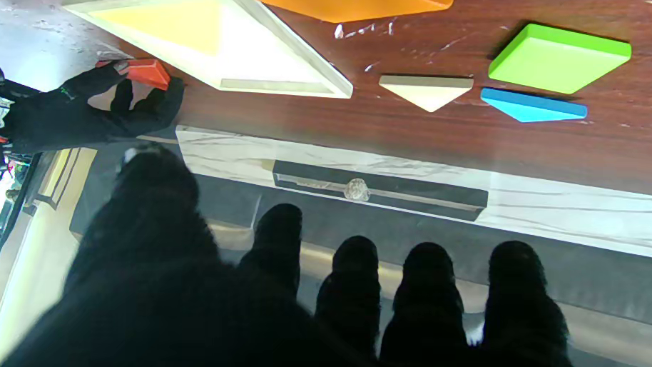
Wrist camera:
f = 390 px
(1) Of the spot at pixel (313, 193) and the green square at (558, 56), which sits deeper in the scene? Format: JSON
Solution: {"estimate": "spot at pixel (313, 193)"}
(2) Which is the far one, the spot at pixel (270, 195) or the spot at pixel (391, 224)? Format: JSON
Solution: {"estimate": "spot at pixel (270, 195)"}
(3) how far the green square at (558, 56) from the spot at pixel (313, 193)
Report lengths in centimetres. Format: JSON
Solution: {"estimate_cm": 53.2}
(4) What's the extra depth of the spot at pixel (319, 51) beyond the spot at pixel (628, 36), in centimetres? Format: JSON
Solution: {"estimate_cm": 9.1}
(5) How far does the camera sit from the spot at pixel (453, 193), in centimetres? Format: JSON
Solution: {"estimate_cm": 58.1}
